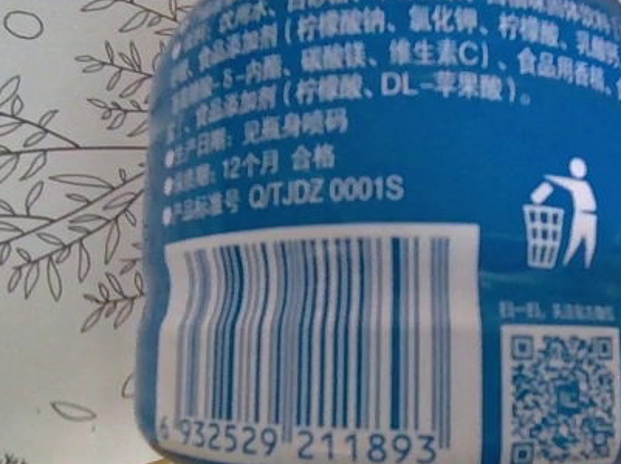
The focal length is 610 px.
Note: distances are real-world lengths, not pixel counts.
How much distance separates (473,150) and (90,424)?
3.86 inches

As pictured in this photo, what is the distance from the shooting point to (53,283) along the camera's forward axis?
12.1 centimetres

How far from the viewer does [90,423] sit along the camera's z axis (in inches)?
4.66

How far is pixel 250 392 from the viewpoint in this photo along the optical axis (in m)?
0.059

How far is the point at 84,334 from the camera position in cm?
12.1

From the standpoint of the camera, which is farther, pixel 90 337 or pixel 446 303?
pixel 90 337

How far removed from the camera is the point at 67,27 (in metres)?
0.129

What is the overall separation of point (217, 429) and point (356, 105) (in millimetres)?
35

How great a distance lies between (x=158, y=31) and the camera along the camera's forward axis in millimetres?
133

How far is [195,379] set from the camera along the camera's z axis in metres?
0.064

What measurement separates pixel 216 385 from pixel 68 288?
0.070 m

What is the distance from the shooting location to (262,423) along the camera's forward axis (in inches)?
2.29

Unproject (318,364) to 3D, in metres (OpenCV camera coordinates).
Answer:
(0.001, 0.012, 0.056)

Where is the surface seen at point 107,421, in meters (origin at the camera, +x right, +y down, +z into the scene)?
(-0.039, 0.037, 0.119)

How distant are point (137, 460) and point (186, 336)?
0.216ft

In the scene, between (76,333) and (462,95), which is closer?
(462,95)

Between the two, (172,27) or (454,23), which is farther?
(172,27)

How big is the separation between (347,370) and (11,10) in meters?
0.109

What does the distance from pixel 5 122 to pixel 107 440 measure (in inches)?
2.49

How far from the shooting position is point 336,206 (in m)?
0.052

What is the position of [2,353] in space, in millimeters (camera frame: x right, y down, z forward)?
(-56, 22, 117)
